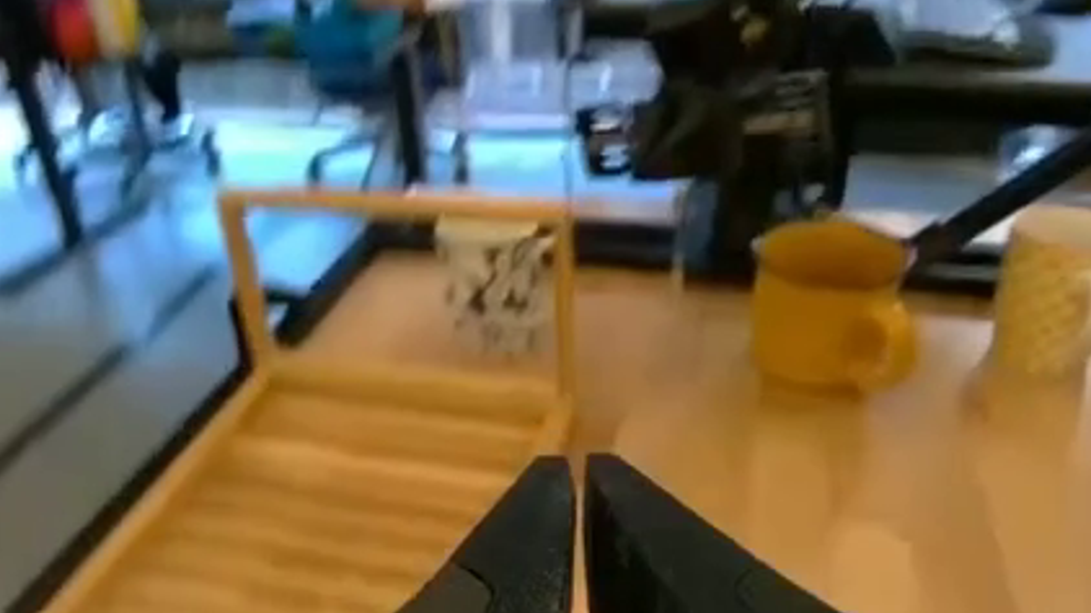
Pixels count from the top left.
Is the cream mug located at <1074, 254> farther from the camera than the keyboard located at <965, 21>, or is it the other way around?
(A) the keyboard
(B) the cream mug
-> A
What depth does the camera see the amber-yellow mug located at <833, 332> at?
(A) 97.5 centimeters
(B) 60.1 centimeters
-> B
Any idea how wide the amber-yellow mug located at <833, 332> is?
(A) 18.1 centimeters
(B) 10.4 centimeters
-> B
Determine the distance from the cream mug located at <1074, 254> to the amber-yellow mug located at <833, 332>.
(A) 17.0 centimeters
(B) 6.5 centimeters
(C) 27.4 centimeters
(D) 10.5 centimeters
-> A
